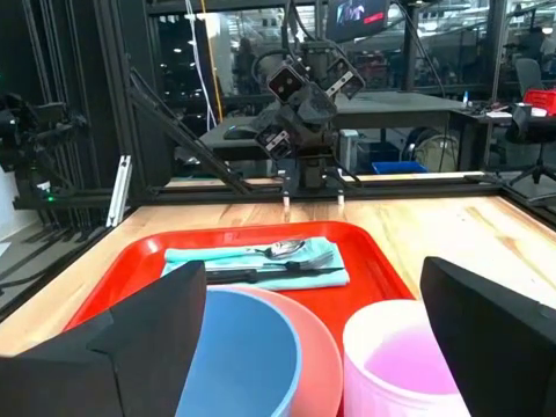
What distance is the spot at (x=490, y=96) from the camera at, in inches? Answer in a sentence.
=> In camera coordinates, the spot at (x=490, y=96) has a depth of 124.9 inches.
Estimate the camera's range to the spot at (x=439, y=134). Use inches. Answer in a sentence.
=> The spot at (x=439, y=134) has a depth from the camera of 121.2 inches.
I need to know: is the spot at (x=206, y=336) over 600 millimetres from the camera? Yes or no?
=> No
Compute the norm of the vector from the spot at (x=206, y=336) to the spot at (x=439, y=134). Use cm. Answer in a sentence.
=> The Euclidean distance from the spot at (x=206, y=336) to the spot at (x=439, y=134) measures 318.4 centimetres.
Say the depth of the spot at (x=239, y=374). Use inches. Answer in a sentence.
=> Relative to the camera, the spot at (x=239, y=374) sits at a depth of 11.3 inches.
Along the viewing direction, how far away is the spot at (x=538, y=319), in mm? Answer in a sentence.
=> Seen from the camera, the spot at (x=538, y=319) lies at a depth of 68 millimetres.
